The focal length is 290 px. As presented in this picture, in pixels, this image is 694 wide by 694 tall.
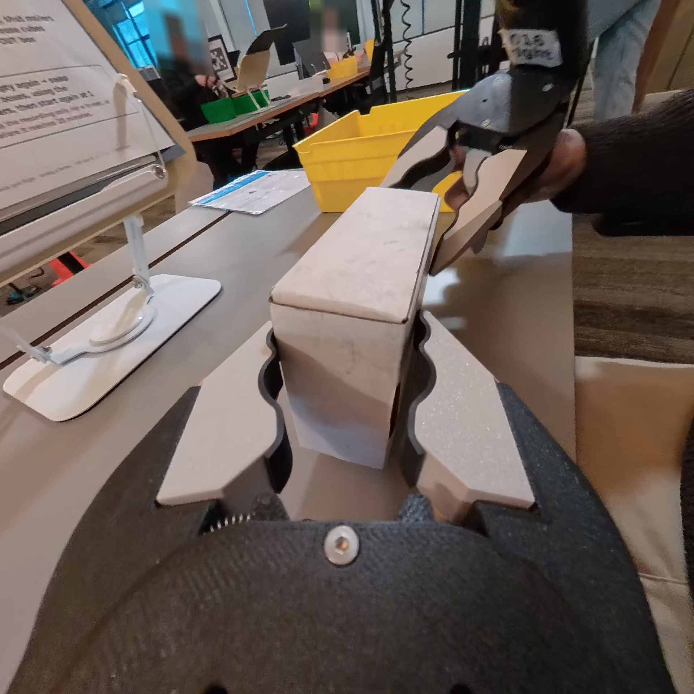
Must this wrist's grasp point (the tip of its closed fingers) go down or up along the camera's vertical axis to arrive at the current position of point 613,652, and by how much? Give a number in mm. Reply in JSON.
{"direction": "down", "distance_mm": 59}

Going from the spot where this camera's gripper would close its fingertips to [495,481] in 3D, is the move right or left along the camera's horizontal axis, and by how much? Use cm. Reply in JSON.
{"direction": "right", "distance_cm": 3.3}

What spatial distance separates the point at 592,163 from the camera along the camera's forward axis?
252 mm

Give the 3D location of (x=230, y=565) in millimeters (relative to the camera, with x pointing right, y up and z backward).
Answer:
(-19, -36, -47)

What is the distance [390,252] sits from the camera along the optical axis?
130 millimetres

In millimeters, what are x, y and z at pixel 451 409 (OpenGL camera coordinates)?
(30, -18, -83)

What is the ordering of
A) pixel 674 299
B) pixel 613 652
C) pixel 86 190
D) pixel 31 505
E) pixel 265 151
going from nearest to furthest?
pixel 613 652
pixel 31 505
pixel 86 190
pixel 674 299
pixel 265 151

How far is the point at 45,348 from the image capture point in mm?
320

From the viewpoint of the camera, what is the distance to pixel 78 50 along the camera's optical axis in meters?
0.25

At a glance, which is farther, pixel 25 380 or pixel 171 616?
pixel 25 380

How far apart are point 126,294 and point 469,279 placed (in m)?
0.47

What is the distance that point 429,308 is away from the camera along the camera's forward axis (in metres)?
0.28

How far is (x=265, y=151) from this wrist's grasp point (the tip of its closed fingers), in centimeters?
558.4

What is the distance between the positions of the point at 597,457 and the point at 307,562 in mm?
278

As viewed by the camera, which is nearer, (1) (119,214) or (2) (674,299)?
(1) (119,214)

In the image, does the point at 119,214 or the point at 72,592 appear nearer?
the point at 72,592

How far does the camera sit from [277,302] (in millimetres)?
109

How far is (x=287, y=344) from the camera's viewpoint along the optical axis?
119mm

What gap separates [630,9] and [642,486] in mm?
2215

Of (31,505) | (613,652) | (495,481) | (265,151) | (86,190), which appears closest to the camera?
(613,652)

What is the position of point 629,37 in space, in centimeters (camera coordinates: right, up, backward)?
(131.2, 144.2, -135.4)

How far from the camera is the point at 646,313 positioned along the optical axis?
110.1 centimetres

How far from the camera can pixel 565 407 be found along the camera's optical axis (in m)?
0.19

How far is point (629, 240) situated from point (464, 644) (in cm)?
200.2

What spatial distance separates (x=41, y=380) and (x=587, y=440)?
0.54 metres

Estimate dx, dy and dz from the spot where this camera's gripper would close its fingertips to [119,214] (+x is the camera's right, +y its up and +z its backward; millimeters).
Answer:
(-205, 104, -109)

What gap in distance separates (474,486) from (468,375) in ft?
0.13
